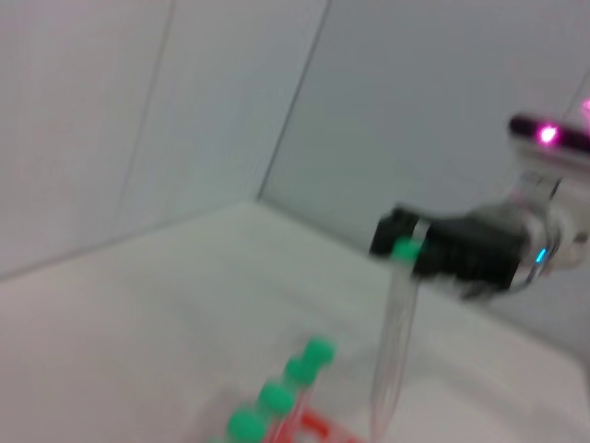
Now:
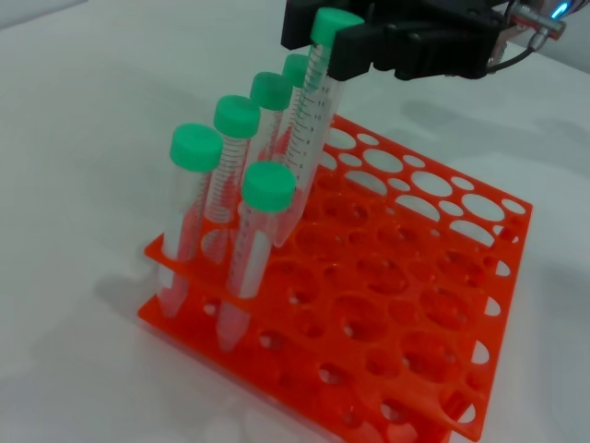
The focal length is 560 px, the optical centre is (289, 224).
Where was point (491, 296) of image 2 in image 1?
out of view
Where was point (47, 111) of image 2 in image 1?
[25, 375]
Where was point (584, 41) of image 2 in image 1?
[541, 304]
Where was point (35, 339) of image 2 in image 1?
out of view
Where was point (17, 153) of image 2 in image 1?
out of view
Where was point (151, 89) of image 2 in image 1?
[132, 349]
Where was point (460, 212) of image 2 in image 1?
out of view
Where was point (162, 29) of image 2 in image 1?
[153, 276]
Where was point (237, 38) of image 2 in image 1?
[221, 287]
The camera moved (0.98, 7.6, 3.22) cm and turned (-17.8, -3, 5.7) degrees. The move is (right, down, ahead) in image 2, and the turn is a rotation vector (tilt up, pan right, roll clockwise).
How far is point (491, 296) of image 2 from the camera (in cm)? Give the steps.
In image 1: out of view, so can't triangulate
Depth by eye: about 29.7 cm
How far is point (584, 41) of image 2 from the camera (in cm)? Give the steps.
In image 1: (541, 304)
Lens distortion: small
Without the rotation = (541, 304) rotated by (17.8, 3, -5.7) degrees = (579, 100)
Disparity in y = 100 - 41 = 59 px
Pixels from centre = 100 - 224 = -124 px
Depth = (focal length * move down - pixels from centre * move ahead) / disparity = (560 * 7.6 - (-124) * 3.22) / 59 = (4256 - (-399.28)) / 59 = 4655.28 / 59 = 78.9 cm
